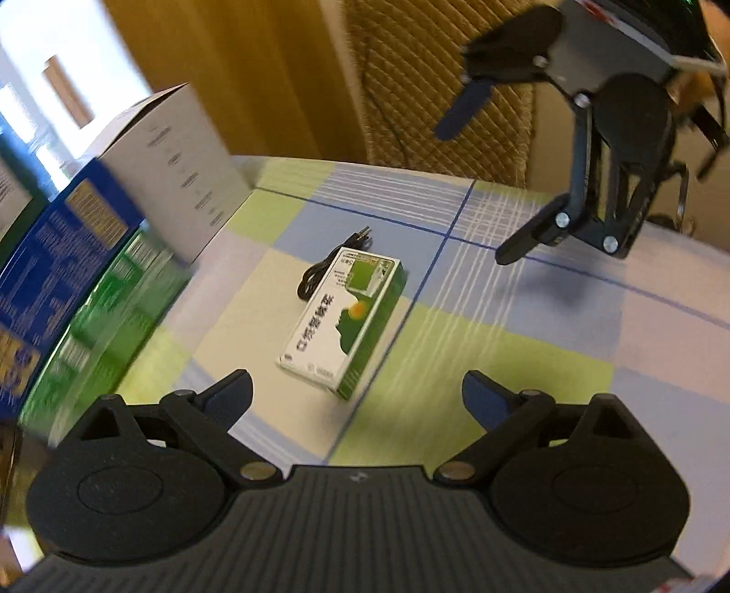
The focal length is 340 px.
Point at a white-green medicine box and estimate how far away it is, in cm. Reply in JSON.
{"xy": [331, 346], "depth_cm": 23.9}
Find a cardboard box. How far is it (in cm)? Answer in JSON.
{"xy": [163, 149], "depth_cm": 30.1}
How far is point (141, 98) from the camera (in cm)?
41.7
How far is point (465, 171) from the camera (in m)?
0.777
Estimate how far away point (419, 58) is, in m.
0.596
